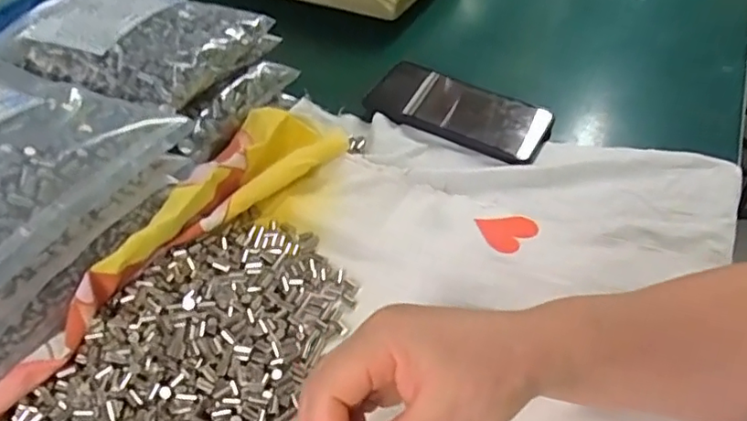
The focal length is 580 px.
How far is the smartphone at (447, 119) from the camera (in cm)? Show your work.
Edge pixels: (375, 86), (545, 142)
Real size across the line of sight ≈ 16.1 cm
Apparent size = sqrt((545 - 375)^2 + (142 - 86)^2) = 179 px
Depth = focal length * real size / apparent size = 580 * 16.1 / 179 = 52.2 cm
